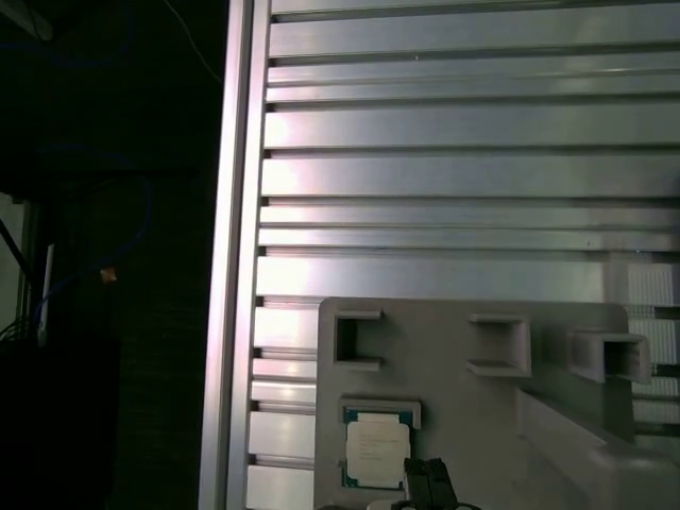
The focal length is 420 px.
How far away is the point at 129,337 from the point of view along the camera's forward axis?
46.66 inches

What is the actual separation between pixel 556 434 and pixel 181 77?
136.1cm

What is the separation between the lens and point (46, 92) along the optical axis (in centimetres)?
132.2

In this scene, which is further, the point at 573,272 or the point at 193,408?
the point at 193,408

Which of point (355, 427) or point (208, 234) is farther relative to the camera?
point (208, 234)

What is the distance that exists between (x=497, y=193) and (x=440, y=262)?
6.7 centimetres

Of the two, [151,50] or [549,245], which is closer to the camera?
[549,245]

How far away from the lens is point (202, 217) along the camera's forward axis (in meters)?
1.202

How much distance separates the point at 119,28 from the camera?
1.315 m

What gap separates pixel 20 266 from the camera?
104.1 cm

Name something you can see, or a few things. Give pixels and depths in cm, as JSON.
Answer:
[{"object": "tray", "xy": [425, 398], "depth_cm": 29.9}]

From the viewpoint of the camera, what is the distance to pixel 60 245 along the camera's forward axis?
1236 millimetres

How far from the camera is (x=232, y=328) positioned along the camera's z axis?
33.2 centimetres

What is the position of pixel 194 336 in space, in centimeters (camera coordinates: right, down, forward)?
(-40.4, 21.2, 116.7)

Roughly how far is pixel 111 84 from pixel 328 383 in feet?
4.484

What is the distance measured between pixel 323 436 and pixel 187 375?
96.3 cm

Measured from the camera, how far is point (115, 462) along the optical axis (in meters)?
1.148

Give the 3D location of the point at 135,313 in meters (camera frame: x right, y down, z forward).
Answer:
(-0.584, 0.154, 1.191)
